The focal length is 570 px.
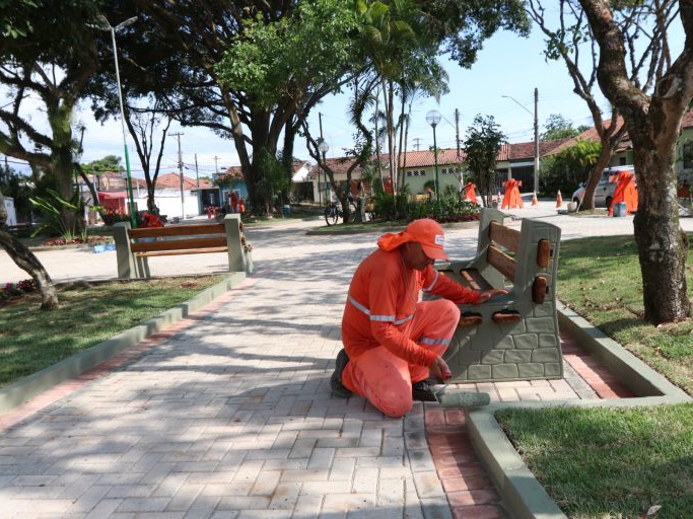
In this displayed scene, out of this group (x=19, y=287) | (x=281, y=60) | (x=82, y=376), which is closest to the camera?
(x=82, y=376)

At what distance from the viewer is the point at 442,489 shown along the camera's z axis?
2.72 metres

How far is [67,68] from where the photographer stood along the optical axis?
2242 cm

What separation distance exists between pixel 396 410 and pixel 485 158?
14.4 metres

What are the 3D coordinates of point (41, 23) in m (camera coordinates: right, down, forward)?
(-3.92, -3.03, 7.41)

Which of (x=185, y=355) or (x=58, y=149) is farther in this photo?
(x=58, y=149)

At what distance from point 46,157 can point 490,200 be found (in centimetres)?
1632

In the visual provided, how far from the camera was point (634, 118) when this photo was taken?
4.36m

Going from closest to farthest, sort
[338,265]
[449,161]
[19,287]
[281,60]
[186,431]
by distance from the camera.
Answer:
[186,431]
[19,287]
[338,265]
[281,60]
[449,161]

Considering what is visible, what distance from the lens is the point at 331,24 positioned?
1479 cm

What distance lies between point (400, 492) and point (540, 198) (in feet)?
132

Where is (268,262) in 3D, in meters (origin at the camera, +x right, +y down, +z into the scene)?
(-1.58, 0.05, 11.62)

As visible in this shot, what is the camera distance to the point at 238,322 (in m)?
6.34

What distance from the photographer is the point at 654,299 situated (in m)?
4.47

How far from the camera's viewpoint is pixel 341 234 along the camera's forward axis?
17.2 meters

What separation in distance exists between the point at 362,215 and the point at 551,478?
60.9 ft

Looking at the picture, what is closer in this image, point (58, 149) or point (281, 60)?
point (281, 60)

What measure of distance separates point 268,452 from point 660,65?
13.3 metres

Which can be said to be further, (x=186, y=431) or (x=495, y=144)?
(x=495, y=144)

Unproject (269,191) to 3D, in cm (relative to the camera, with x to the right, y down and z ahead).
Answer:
(-389, -346, 2889)

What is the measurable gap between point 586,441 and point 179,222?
39.2 metres

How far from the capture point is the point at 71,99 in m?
20.7

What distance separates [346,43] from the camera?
15.2 meters
